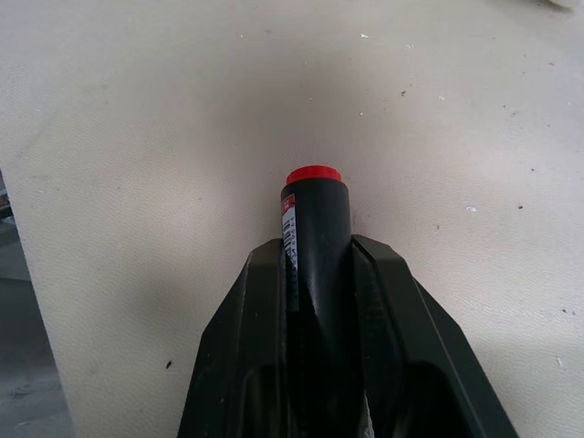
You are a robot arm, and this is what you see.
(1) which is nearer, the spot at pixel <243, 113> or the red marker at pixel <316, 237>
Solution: The red marker at pixel <316, 237>
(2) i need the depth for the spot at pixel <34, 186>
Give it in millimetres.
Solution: 117 millimetres
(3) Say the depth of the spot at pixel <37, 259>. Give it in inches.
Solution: 4.2 inches
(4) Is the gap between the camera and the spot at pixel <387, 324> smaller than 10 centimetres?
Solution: Yep
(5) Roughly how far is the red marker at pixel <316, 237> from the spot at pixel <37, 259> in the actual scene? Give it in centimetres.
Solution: 8.3 centimetres
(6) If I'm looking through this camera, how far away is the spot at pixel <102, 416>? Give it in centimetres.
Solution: 8.6 centimetres
